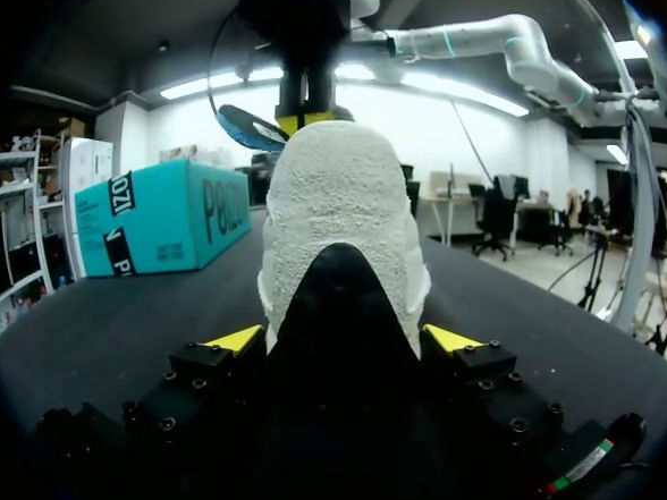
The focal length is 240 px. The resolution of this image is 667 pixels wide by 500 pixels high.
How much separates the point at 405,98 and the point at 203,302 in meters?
3.773

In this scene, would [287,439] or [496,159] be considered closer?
[287,439]

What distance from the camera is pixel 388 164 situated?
0.265ft

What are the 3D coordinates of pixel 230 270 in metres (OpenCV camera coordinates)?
(-0.138, 0.028, 0.301)

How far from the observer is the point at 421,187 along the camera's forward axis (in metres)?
3.326

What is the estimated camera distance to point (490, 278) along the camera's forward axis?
0.748 feet

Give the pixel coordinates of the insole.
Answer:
(254,128)

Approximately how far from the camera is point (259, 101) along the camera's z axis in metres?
2.743

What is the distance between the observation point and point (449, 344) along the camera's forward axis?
0.070m

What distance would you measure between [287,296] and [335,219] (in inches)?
1.19

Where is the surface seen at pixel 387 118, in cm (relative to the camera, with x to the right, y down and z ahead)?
(75.3, -188.3, 299.9)

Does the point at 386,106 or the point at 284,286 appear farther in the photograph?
the point at 386,106

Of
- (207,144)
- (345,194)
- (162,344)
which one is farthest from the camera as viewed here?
(207,144)

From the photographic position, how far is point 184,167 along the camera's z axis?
0.260m

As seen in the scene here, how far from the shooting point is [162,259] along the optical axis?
0.937 ft

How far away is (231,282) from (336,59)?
25.0 cm

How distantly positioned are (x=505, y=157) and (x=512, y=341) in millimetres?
4679

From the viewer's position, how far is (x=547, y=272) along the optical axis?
1.986 metres
